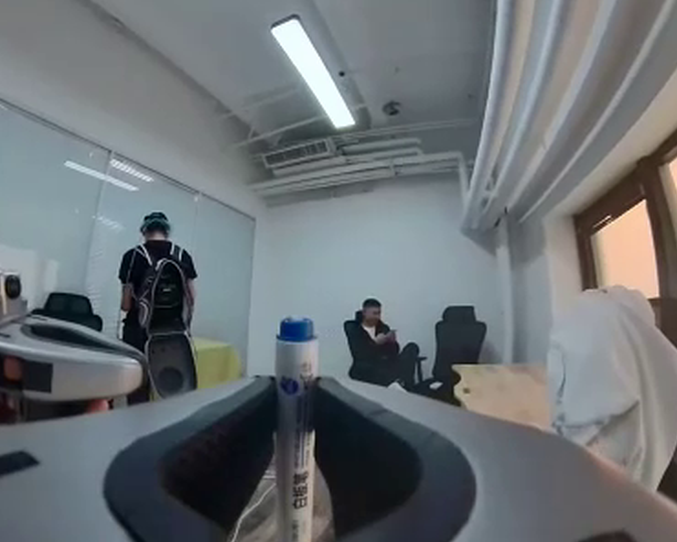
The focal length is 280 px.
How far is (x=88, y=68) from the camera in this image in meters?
1.383

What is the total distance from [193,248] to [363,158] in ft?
6.989

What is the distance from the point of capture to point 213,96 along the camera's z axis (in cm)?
259.8

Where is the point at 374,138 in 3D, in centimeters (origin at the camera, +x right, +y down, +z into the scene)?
(44.1, -152.7, 301.8)

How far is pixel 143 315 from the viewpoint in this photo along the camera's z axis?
1351 mm

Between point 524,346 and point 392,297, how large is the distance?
4.597 ft

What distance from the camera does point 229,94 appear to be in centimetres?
247.2

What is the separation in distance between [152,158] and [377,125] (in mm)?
2442

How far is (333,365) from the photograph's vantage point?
3244 millimetres

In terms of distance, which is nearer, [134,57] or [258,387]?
[258,387]

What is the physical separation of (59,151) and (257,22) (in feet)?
6.189

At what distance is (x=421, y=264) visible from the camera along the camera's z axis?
3049 mm

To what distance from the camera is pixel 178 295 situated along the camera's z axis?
1.517m

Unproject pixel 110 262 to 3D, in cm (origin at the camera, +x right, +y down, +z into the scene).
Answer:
(-183.5, -3.2, 181.4)

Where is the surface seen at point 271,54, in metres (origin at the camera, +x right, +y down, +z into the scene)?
(-0.557, -1.954, 2.024)

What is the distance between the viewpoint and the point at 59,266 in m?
1.426

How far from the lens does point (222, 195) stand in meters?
3.031

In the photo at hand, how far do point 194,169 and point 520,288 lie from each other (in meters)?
3.459

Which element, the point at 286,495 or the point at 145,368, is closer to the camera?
the point at 286,495

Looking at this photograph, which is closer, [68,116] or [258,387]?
[258,387]

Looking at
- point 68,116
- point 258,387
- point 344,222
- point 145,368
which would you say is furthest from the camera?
point 344,222

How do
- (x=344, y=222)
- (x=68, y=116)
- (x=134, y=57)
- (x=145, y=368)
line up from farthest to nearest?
(x=344, y=222) > (x=134, y=57) > (x=68, y=116) > (x=145, y=368)

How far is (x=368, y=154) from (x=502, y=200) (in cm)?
155.5
